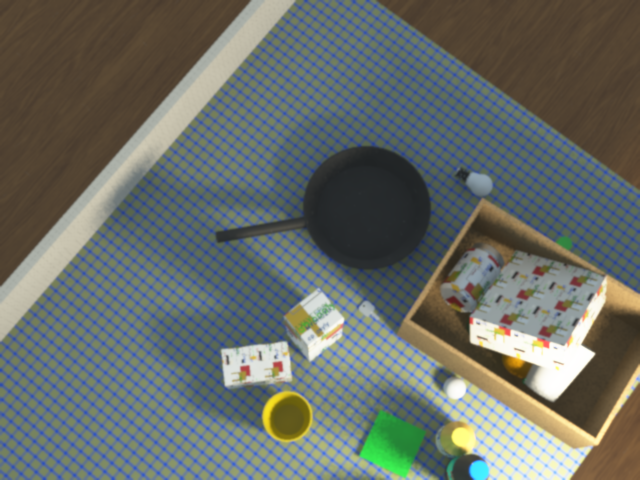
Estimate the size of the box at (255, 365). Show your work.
True span ≈ 11.7 cm
Endpoints: (223, 369), (289, 361)
Span in the image = sqrt((289 - 223)^2 + (369 - 361)^2) = 66 px
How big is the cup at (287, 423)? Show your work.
True span ≈ 8.7 cm
Endpoints: (287, 392), (287, 441)
Span in the image = 441 - 392 = 49 px
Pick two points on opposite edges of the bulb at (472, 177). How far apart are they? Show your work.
True span ≈ 7.3 cm
Endpoints: (460, 167), (489, 192)
Span in the image = sqrt((489 - 460)^2 + (192 - 167)^2) = 38 px
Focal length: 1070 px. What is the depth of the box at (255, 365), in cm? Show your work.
Depth = focal length * true span / span in the image = 1070 * 11.7 / 66 = 189.7 cm
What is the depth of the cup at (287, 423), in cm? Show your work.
Depth = focal length * true span / span in the image = 1070 * 8.7 / 49 = 190.0 cm
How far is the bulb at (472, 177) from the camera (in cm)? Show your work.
Depth = focal length * true span / span in the image = 1070 * 7.3 / 38 = 205.6 cm
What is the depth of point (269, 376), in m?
1.889
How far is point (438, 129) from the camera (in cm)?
207.4
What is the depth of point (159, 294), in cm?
199.8
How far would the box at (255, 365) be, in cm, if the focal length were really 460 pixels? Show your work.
Depth = focal length * true span / span in the image = 460 * 11.7 / 66 = 81.5 cm
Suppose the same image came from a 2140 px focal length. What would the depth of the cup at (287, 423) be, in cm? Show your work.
Depth = focal length * true span / span in the image = 2140 * 8.7 / 49 = 380.0 cm
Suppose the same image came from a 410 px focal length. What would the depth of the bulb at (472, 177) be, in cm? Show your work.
Depth = focal length * true span / span in the image = 410 * 7.3 / 38 = 78.8 cm
